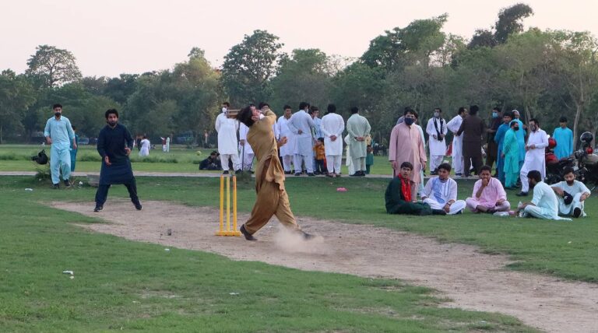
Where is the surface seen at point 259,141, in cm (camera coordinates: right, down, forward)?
(-54, -35, 1345)

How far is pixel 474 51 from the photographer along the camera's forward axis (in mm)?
75250

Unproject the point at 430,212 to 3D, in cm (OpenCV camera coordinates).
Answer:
(231, 82, 1733)

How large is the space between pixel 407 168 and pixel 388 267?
5.49 meters

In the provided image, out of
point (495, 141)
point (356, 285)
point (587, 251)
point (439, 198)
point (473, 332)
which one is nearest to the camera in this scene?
point (473, 332)

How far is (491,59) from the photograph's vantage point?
71.6 m

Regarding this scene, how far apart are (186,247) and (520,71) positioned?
54.9 meters

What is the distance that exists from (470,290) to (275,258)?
2978 mm

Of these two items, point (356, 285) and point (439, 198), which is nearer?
point (356, 285)

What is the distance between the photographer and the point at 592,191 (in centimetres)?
2281

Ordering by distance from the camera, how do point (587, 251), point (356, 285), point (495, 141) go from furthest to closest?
point (495, 141) → point (587, 251) → point (356, 285)

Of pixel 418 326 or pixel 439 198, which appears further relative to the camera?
pixel 439 198

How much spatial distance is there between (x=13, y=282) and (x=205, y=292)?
5.88 ft

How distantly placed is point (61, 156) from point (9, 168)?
1049cm

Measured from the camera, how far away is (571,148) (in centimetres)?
2572

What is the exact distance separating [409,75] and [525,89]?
379 inches

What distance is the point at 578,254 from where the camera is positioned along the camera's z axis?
12039mm

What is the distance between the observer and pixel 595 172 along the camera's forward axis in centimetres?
2269

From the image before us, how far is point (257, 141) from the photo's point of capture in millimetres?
13469

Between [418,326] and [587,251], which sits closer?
[418,326]

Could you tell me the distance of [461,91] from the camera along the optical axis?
68.9 meters

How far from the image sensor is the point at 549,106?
6488cm

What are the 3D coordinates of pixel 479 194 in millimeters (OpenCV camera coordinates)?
(3299, 520, 18016)
